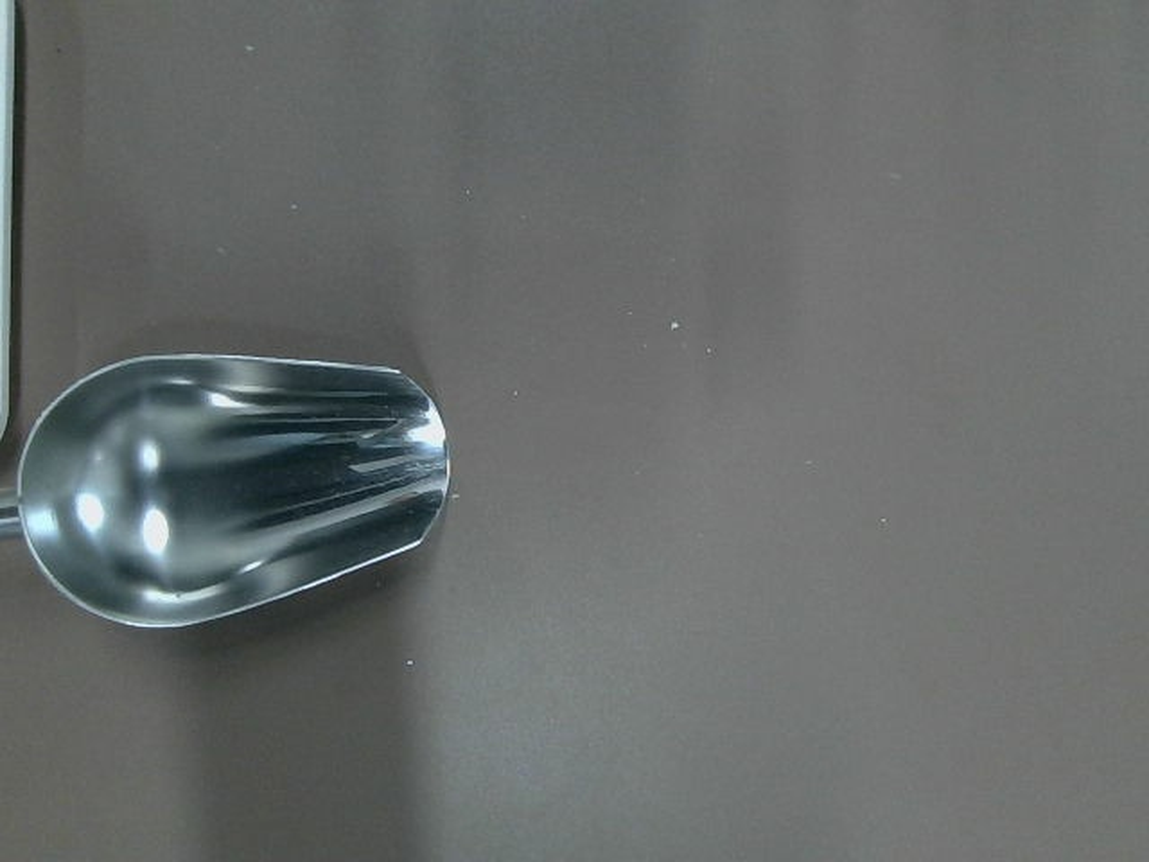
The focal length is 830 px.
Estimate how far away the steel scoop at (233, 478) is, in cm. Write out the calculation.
Physical span: about 9.7 cm
Edges: (233, 356), (233, 613)
Span in the image = 613 - 356 = 257 px
Distance from the camera = focal length * physical span / span in the image = 830 * 9.7 / 257 = 31.3 cm
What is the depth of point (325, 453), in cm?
33.0
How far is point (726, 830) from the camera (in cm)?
35.4
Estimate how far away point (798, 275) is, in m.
0.344
